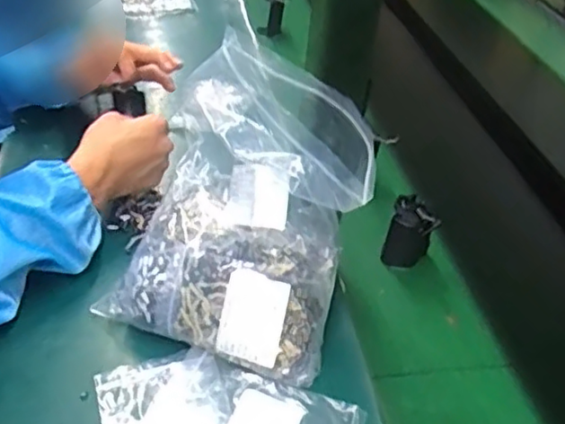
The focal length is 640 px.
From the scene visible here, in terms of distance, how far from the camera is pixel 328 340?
1.841 ft

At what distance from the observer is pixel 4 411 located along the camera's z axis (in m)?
0.493

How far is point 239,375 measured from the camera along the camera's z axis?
52.0cm

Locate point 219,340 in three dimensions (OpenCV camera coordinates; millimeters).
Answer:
(-51, 104, 516)

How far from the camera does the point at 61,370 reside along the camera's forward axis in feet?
1.711

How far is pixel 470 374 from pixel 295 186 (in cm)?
22.9

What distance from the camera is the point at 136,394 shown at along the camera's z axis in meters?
0.500

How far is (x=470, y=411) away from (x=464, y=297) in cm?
13.8

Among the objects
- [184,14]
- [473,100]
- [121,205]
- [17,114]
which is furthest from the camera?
[184,14]

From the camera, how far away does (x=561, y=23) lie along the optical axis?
1.328m

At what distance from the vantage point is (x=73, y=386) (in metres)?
0.509

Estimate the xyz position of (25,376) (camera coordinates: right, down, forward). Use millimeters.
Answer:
(-209, 134, 517)

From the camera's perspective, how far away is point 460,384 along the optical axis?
551mm

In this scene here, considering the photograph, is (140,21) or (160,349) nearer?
(160,349)

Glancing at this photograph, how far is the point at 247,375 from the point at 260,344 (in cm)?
2.8

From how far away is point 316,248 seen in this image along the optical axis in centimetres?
55.7

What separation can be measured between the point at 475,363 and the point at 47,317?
1.257ft

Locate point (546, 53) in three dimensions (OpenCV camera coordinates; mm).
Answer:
(546, -328, 1337)

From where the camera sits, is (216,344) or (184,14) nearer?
(216,344)

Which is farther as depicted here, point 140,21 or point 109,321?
point 140,21

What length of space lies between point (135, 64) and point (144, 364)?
330 mm

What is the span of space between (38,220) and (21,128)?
284 millimetres

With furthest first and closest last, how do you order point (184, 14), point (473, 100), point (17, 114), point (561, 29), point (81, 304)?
point (561, 29) > point (184, 14) > point (473, 100) > point (17, 114) > point (81, 304)
